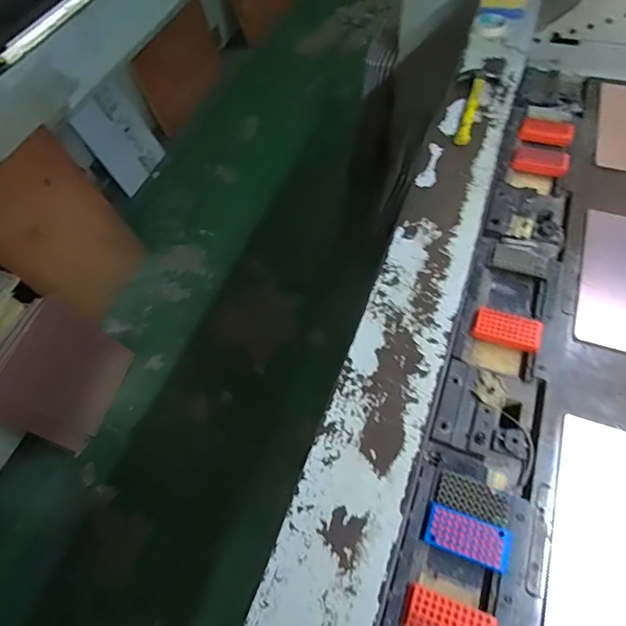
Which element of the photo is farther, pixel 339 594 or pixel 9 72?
pixel 9 72

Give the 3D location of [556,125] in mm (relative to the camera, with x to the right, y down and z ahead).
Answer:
(599, -460, 1097)

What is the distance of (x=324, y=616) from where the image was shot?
0.574 metres

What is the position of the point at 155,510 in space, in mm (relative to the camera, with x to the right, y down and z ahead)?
(-549, 689, 1553)

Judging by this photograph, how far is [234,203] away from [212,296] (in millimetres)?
536

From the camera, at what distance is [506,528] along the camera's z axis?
2.084 feet

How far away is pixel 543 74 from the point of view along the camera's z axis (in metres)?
1.256

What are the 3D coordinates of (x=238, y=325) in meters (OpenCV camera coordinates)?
(-0.302, 0.052, 1.805)

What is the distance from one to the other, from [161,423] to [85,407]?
0.287m

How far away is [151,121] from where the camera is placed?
2.429m

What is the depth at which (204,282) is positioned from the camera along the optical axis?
6.317ft

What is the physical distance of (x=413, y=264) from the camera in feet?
2.801

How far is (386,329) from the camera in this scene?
78.1cm

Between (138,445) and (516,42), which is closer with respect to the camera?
(516,42)

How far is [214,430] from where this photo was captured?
167.6 centimetres

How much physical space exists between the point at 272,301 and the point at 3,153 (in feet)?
3.384

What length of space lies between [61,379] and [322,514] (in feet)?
4.298

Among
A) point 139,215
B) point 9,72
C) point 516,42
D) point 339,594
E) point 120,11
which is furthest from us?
point 139,215

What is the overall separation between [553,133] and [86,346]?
161.3cm

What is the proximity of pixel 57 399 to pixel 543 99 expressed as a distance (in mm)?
1812

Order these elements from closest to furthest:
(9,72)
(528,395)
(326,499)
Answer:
1. (326,499)
2. (528,395)
3. (9,72)

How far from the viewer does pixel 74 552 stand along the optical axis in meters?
1.433

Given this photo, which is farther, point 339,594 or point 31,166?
point 31,166
